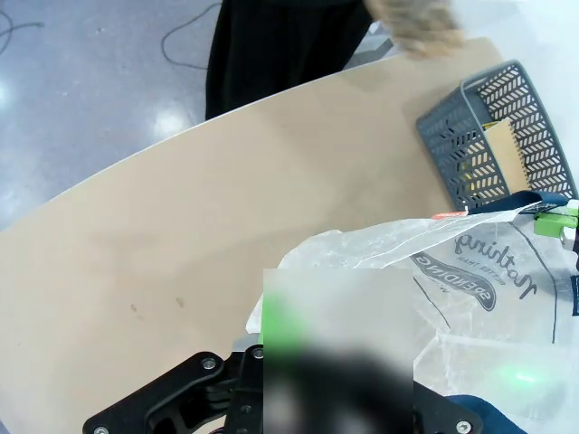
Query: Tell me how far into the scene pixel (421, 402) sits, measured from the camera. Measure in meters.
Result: about 0.076 m
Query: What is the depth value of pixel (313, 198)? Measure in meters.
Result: about 0.399 m
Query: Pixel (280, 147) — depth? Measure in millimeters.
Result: about 390 mm
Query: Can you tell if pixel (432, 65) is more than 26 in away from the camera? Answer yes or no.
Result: no
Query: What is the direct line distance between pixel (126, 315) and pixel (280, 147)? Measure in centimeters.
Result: about 27.4 cm
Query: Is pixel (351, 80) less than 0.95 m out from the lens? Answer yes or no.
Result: yes
